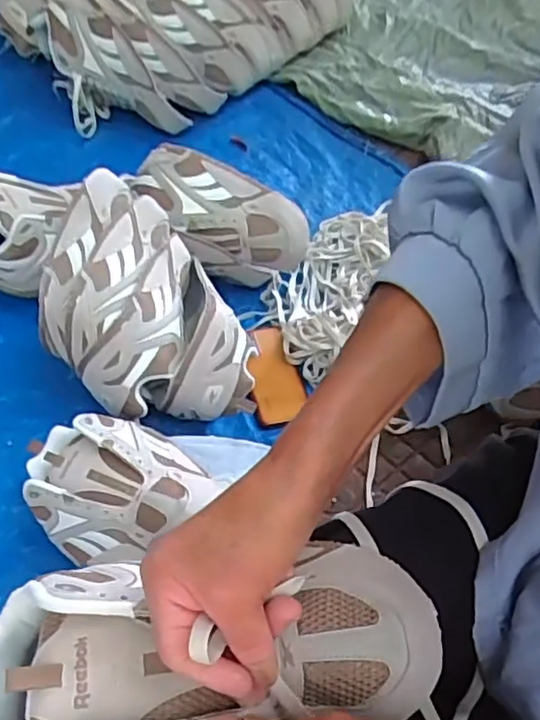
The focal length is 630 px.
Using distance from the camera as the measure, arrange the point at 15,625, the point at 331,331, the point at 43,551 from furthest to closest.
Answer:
the point at 331,331 → the point at 43,551 → the point at 15,625

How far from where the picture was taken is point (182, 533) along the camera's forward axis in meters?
0.262

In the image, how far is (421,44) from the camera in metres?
1.438

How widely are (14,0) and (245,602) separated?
1285 mm

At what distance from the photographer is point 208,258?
0.956 meters

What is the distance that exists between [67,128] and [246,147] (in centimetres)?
29.6

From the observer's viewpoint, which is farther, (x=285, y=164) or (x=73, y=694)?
(x=285, y=164)

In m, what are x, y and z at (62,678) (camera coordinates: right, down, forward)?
(-0.097, 0.150, 0.270)

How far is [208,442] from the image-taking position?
766 millimetres

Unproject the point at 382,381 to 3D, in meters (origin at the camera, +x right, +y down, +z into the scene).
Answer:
(0.053, 0.015, 0.297)

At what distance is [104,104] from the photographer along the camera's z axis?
121.2 cm

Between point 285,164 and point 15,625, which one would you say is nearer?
point 15,625

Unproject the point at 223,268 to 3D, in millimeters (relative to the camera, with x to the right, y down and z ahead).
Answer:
(-63, -107, 971)

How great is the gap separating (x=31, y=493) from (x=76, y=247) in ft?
0.966

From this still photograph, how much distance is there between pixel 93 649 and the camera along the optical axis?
0.281m

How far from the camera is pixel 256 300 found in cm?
100.0

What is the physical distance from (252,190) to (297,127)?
383 millimetres

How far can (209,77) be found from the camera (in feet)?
4.085

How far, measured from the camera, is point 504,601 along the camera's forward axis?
32.8 cm

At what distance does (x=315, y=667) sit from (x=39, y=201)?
0.841m

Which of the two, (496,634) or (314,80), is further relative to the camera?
(314,80)

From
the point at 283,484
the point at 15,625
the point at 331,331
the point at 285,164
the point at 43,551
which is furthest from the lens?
the point at 285,164

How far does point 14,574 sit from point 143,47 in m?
0.860
